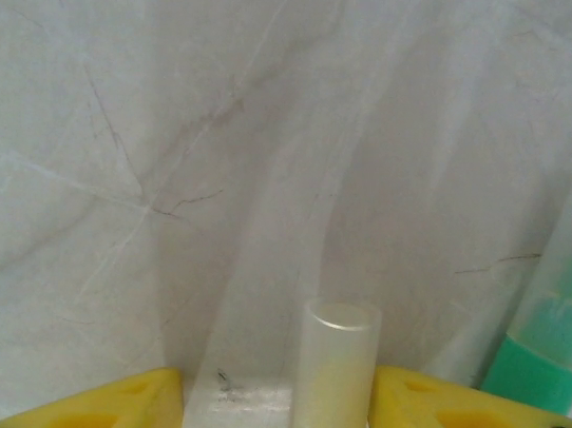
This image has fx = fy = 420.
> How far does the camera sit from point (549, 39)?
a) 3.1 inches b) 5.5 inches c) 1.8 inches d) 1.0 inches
a
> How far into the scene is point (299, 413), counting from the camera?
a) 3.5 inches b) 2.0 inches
a
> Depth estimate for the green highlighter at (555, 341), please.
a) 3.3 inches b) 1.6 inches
a
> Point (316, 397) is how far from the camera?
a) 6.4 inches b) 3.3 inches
b
